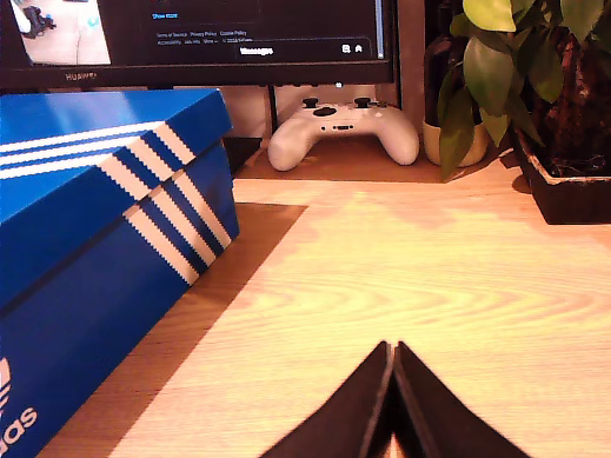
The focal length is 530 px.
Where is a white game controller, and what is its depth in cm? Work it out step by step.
Position in the image: (318, 120)
Opposite edges: (272, 135), (413, 128)
Size in the image = √((413 - 272)² + (135 - 128)²) = 141 px
Physical size ≈ 14.6 cm
Distance from the camera = focal length × physical size / size in the image = 530 × 14.6 / 141 = 54.9 cm
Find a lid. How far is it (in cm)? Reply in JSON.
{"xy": [82, 153], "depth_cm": 30.0}
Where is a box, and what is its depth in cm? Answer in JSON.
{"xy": [119, 211], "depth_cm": 30.5}
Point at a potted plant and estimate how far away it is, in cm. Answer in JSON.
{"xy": [566, 64], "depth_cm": 40.9}
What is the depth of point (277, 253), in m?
0.423
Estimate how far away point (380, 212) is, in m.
0.472
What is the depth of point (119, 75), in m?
0.467
